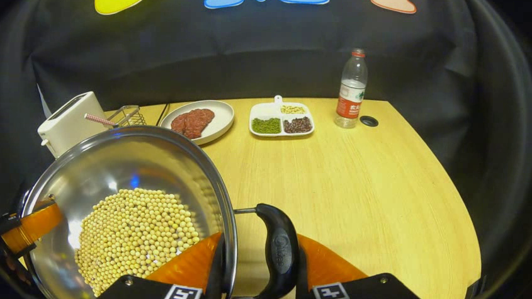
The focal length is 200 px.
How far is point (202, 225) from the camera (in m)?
0.179
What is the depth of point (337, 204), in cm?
31.8
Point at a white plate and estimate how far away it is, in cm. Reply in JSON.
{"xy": [210, 134], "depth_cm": 45.8}
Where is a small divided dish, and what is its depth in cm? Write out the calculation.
Pixel: (266, 111)
Opposite edges: (249, 116), (311, 115)
Size in the image = √((311 - 249)² + (116 - 115)²) = 62 px
Physical size ≈ 16.4 cm
Depth = focal length · physical size / size in the image = 200 · 16.4 / 62 = 52.9 cm
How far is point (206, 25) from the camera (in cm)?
47.2
